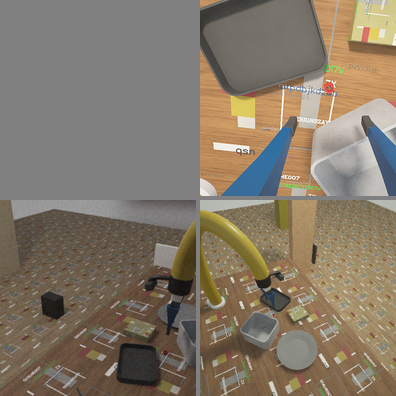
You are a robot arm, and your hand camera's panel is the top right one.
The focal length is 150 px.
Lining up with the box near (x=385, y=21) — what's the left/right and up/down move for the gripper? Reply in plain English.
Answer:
Lining up the fingers on the box near (x=385, y=21) means moving them 0.077 m to the right and 0.097 m up.
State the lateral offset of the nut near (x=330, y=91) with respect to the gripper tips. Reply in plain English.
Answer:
Compared with the fingertips, the nut near (x=330, y=91) sits off to the side by 0.004 m to the right.
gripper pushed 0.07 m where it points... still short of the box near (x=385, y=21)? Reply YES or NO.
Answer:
YES
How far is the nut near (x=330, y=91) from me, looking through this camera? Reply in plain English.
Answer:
Along the camera's viewing axis, the nut near (x=330, y=91) is 0.257 m out.
